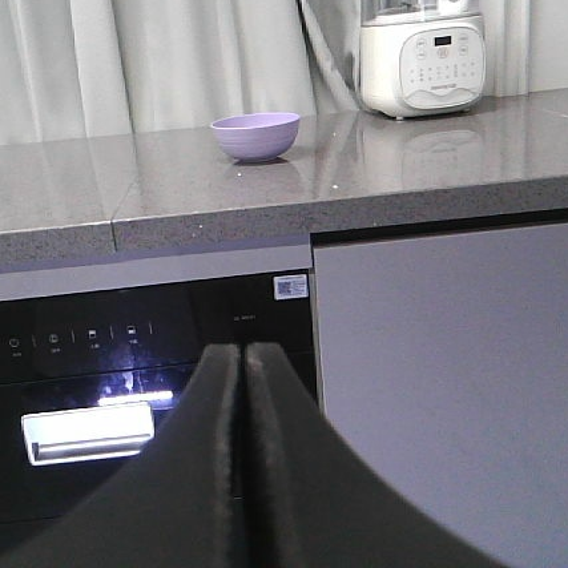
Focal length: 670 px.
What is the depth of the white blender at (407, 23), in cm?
116.7
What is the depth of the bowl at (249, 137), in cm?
96.6
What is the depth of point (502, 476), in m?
0.91
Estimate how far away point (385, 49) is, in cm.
117.6
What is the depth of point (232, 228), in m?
0.77
